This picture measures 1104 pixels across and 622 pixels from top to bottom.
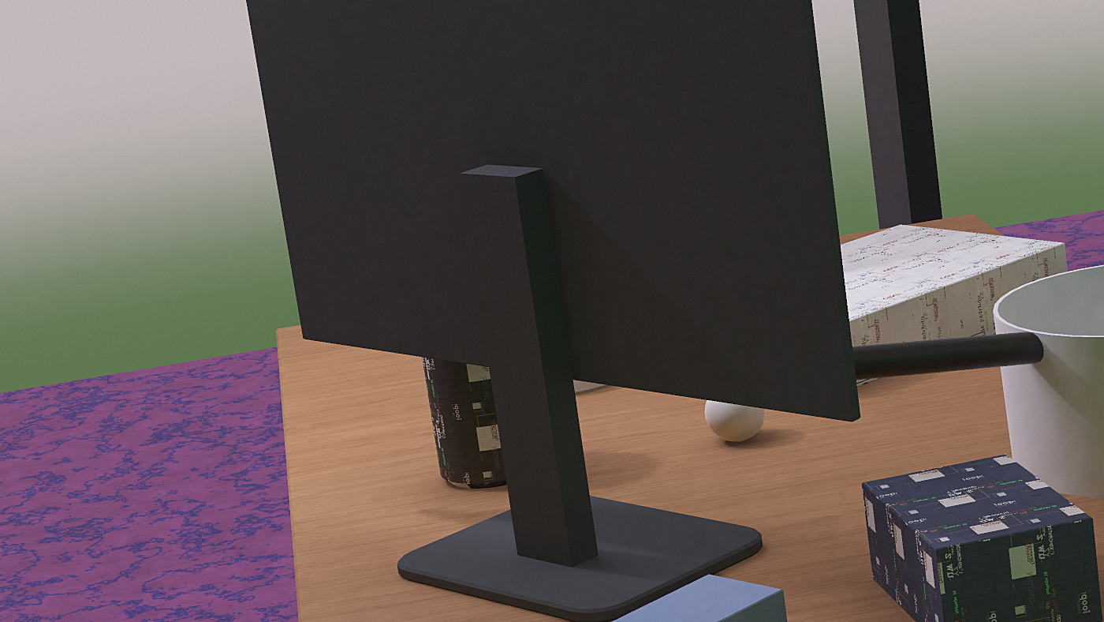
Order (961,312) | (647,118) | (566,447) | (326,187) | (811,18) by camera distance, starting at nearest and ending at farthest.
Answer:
(811,18) < (647,118) < (566,447) < (326,187) < (961,312)

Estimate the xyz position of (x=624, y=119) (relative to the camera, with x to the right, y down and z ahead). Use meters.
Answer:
(0.045, -0.120, 1.676)

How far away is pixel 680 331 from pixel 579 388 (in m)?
0.551

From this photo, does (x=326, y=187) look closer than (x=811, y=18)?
No

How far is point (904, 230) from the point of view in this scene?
2411 mm

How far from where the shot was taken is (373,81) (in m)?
1.853

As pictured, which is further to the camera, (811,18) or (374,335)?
(374,335)

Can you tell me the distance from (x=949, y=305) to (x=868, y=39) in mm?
1883

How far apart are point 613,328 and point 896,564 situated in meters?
0.241

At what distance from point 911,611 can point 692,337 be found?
21.8 cm

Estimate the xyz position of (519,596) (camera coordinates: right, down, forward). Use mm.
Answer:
(-22, 188, 1754)

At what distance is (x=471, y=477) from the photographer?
2.018m

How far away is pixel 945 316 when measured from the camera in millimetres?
2200

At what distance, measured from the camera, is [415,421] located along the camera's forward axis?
2231mm

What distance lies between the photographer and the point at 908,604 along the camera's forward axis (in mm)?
1643

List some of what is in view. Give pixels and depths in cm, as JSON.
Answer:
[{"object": "box", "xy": [982, 545], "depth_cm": 156.9}]

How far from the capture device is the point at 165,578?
488.0 centimetres

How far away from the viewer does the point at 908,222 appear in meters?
3.971
